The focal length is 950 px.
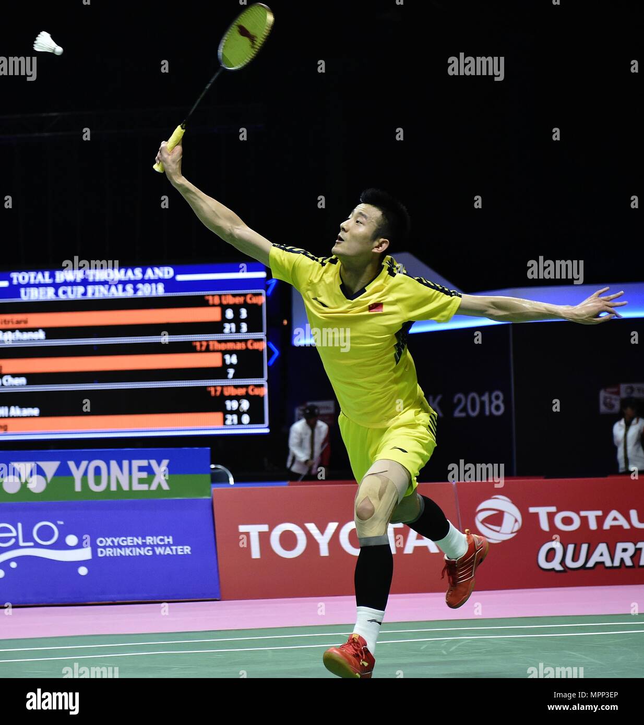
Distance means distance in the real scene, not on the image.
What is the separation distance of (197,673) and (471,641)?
5.52ft

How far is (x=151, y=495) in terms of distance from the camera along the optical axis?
764 cm

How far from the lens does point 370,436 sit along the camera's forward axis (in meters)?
4.56

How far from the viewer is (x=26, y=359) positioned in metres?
10.6

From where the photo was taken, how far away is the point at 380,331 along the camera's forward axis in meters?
4.31

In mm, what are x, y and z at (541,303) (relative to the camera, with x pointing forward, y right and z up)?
(4281, 995, 266)

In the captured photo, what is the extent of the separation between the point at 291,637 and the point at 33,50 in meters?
9.89

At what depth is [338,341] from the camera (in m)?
4.33

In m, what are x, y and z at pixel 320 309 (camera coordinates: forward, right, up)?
(4.42, -0.01, 0.25)

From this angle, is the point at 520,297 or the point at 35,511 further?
the point at 520,297

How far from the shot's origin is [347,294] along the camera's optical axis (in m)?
4.45

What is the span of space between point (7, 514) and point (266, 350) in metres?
3.78

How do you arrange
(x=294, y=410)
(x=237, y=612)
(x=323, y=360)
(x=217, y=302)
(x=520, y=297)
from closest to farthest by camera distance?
(x=323, y=360) < (x=237, y=612) < (x=217, y=302) < (x=520, y=297) < (x=294, y=410)

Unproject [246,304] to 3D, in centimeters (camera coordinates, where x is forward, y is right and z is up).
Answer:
(1041, -84, 64)

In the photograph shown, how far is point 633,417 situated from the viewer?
40.0 ft

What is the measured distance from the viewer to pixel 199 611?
6.93 meters

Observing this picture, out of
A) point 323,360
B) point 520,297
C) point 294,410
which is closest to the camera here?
point 323,360

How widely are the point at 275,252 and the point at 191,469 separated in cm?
354

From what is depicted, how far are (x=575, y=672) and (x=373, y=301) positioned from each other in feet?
6.17

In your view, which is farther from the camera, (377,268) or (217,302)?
(217,302)

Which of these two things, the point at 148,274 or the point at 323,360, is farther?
the point at 148,274

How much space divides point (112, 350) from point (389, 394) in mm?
6667

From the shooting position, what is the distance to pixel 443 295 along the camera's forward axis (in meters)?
4.41
